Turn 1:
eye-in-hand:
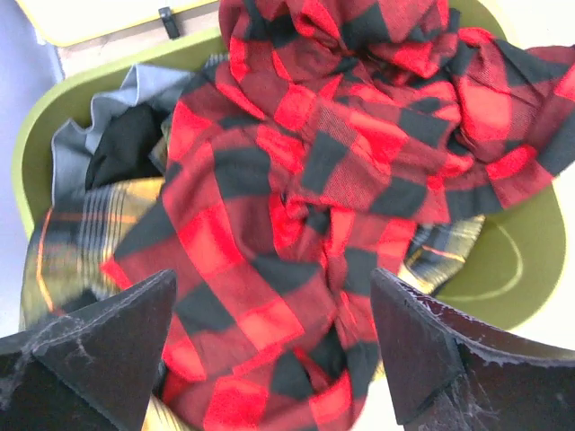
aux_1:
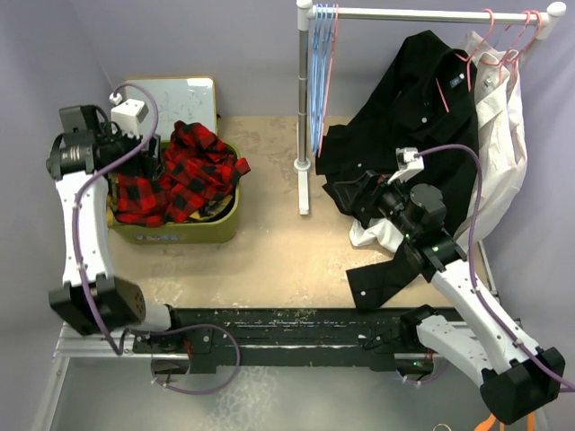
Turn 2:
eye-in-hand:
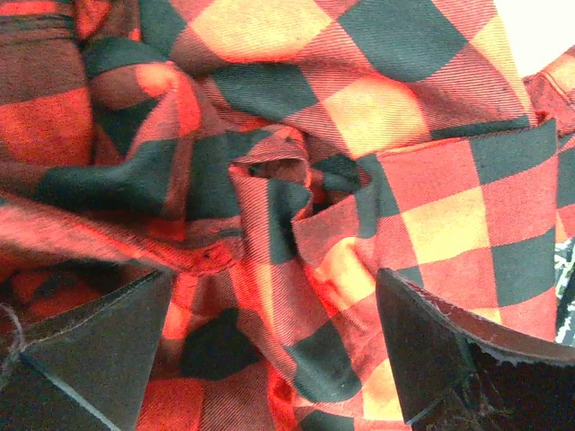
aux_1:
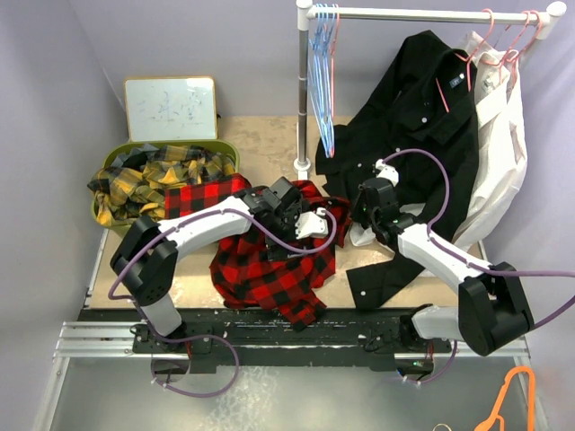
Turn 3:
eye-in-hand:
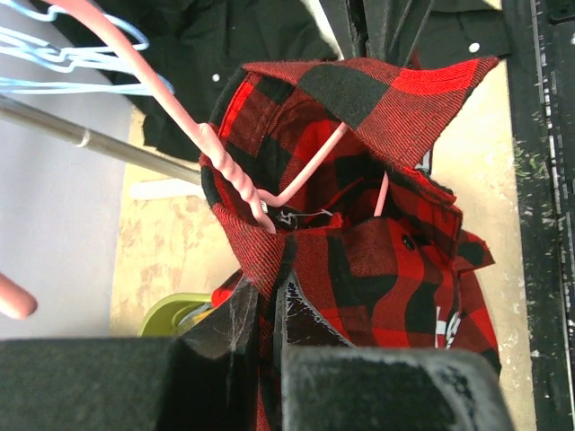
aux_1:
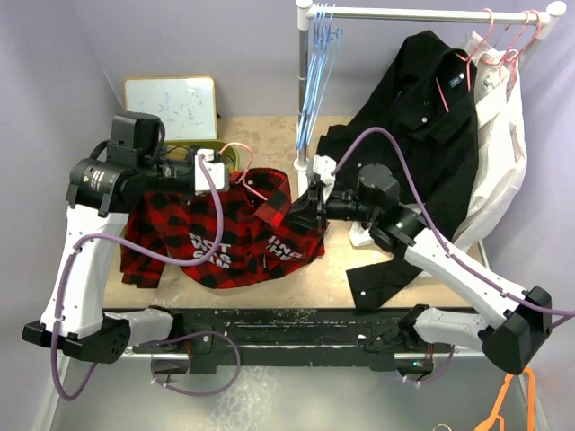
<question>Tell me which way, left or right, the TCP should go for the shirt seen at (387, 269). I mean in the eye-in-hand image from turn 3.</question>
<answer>right</answer>
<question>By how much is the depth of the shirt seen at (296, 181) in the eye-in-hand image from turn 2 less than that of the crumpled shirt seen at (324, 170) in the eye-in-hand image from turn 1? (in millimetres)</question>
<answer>74 millimetres</answer>
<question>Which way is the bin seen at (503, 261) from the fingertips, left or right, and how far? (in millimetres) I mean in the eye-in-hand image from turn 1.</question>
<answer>196 millimetres right</answer>
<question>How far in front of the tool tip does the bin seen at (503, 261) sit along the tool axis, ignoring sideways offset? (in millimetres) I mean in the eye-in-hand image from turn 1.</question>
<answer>about 96 millimetres</answer>
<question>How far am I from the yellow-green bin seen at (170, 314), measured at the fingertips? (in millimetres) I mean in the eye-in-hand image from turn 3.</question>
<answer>about 349 millimetres</answer>
